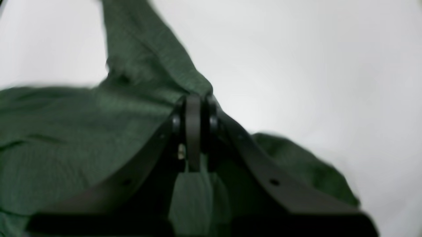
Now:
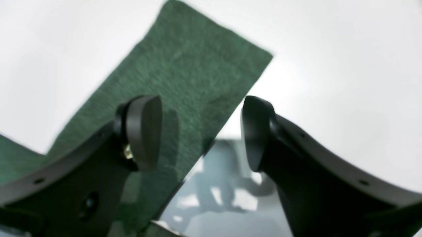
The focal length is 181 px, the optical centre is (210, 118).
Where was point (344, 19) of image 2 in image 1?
[171, 22]
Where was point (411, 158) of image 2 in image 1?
[218, 74]
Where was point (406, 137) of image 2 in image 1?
[213, 65]
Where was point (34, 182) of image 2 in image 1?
on the gripper
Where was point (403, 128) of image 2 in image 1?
[210, 61]
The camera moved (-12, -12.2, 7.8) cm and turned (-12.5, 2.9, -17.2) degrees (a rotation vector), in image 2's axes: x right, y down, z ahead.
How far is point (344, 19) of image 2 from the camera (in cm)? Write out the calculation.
In image 1: (171, 22)
Lens distortion: small
Without the rotation = (171, 22) rotated by (12.5, -2.9, 17.2) degrees = (196, -48)
Parallax in x = 196 − 344 = -148 px
Pixels from centre = 196 − 210 = -14 px
Depth = (focal length × move right − pixels from centre × move ahead) / parallax = (181 × (-12) − (-14) × 7.8) / (-148) = (-2172 − (-109.2)) / (-148) = -2062.8 / (-148) = 13.9 cm
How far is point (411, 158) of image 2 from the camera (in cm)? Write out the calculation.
In image 1: (218, 74)
Lens distortion: too large to triangulate
Depth by eye ≈ 12.5 cm
